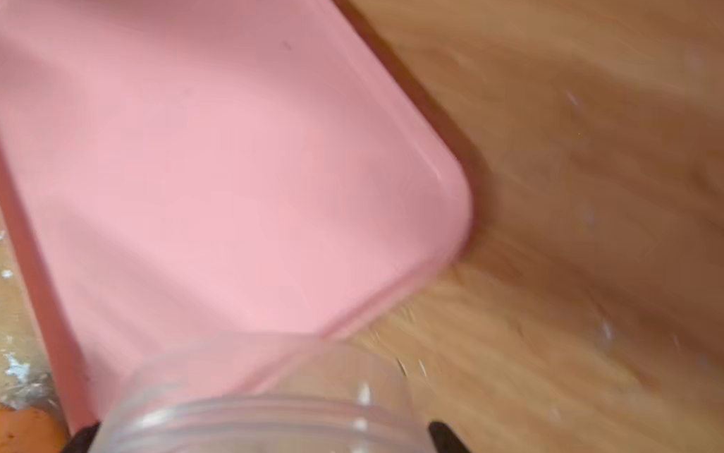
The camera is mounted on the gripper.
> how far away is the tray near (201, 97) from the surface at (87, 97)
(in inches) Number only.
3.1
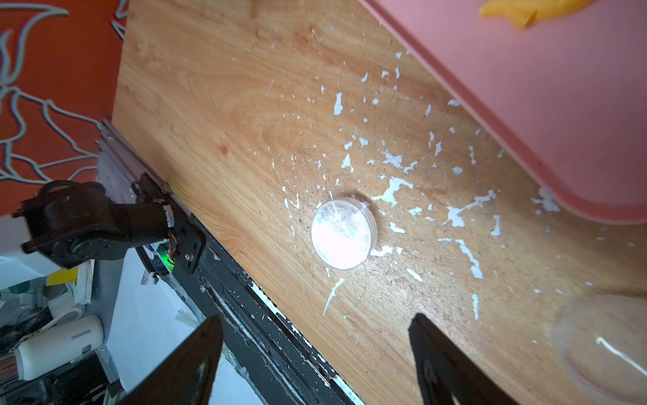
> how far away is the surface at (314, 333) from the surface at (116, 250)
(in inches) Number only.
11.3
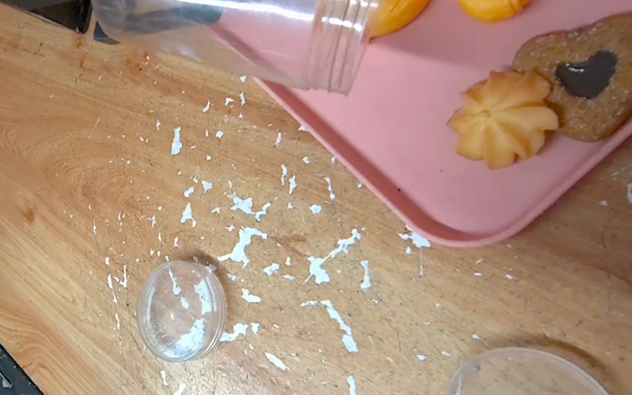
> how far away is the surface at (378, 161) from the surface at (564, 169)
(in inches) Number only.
3.2
